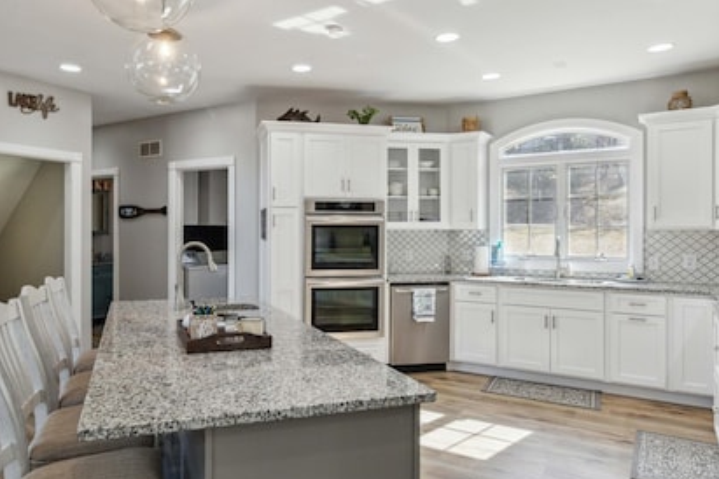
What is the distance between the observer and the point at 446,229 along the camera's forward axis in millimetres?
5826

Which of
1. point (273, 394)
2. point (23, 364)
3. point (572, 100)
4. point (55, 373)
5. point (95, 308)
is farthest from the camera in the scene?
point (95, 308)

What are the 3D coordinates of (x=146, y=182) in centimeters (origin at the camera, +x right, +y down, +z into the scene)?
(-257, -68, 630)

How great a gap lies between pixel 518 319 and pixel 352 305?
4.88 feet

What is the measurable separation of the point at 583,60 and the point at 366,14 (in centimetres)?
203

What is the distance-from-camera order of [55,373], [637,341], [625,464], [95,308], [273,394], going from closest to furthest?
[273,394] → [55,373] → [625,464] → [637,341] → [95,308]

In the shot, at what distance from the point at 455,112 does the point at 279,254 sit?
2.55 meters

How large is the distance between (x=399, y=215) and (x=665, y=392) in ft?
8.85

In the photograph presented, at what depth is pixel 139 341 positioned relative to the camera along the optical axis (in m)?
2.04

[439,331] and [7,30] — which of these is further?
[439,331]

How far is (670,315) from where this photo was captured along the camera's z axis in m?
4.46

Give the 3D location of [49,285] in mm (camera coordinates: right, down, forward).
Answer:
(-1661, 248, 2733)

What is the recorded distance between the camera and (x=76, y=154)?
194 inches

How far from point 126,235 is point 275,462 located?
5.88m

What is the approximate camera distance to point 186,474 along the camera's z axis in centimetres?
156

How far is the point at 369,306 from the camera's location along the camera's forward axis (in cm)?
506

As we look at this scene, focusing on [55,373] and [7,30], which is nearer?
[55,373]

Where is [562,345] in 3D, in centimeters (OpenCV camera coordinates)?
(172, 92, 485)

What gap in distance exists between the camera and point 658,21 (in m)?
3.79

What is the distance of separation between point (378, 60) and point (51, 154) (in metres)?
3.05

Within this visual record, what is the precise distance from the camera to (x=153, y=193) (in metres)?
6.23

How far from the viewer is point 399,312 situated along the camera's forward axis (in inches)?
205

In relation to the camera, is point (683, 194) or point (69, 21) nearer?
point (69, 21)
